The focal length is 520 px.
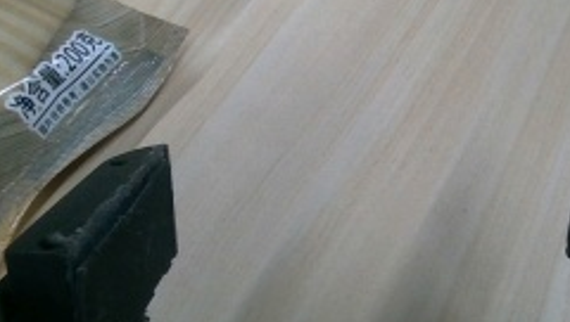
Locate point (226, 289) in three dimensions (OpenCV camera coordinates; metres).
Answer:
(-0.014, 0.033, 0.134)

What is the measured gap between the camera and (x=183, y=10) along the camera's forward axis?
0.17 metres

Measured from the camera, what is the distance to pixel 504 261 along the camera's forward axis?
13.3cm

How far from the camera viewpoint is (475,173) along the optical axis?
0.471 ft

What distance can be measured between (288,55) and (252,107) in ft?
0.07

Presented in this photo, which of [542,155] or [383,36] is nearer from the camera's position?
[542,155]

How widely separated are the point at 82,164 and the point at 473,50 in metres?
0.12

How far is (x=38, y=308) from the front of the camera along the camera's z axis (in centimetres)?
6.6

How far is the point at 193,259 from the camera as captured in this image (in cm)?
13.8

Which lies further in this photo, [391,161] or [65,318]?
[391,161]

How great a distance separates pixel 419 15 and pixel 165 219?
0.12 m

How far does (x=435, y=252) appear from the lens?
0.14 m

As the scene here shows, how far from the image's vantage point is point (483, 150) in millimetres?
146

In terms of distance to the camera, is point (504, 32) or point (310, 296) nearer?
point (310, 296)

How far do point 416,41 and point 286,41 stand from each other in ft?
0.14

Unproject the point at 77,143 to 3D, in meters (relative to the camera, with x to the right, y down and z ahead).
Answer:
(-0.056, -0.005, 0.146)

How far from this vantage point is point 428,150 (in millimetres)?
148
